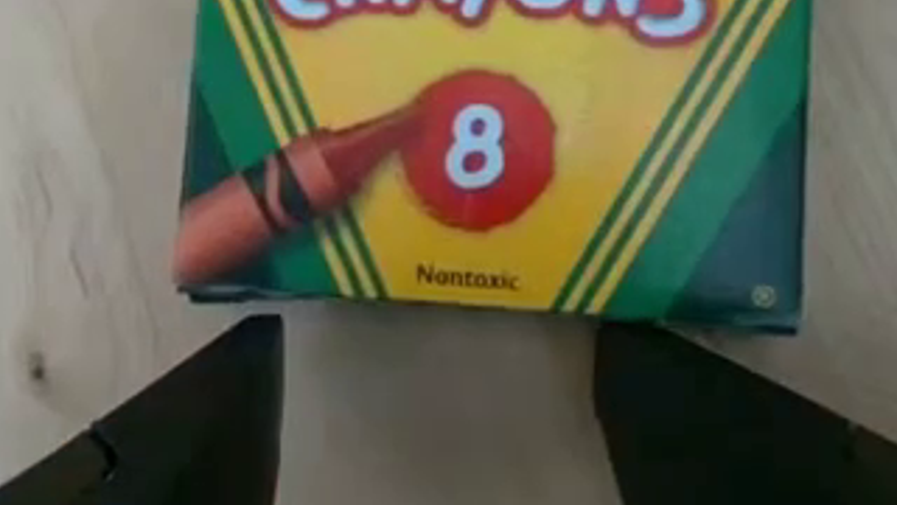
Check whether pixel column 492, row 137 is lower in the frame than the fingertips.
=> no
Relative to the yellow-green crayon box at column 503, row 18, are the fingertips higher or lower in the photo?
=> lower
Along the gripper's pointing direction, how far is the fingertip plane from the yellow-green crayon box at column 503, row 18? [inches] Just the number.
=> 0.3
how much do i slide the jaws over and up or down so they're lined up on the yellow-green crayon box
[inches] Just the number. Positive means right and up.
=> (+0.2, +1.5)
